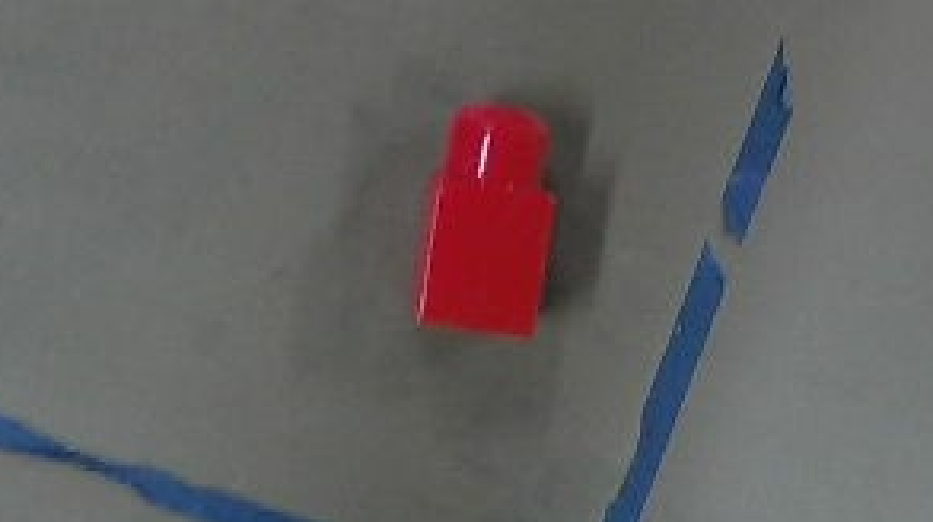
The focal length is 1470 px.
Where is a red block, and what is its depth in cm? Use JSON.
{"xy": [491, 205], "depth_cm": 37.5}
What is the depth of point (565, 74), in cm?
40.4
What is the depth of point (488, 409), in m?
0.411
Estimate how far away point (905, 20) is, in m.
0.410
